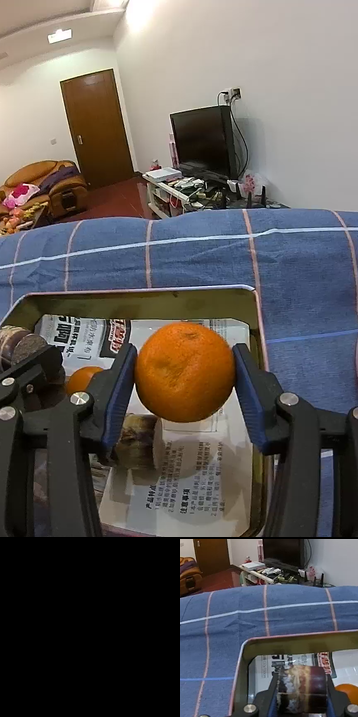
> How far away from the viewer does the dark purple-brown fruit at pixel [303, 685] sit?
Its depth is about 0.089 m.
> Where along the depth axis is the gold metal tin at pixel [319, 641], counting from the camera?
Close to 0.167 m.
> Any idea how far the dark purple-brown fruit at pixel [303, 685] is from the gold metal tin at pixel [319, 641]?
0.088 m or so.
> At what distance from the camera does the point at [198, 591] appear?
2.932 m or so.
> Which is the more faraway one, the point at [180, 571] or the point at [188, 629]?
The point at [180, 571] is further away.
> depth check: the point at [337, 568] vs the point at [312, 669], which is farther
The point at [337, 568] is more distant.
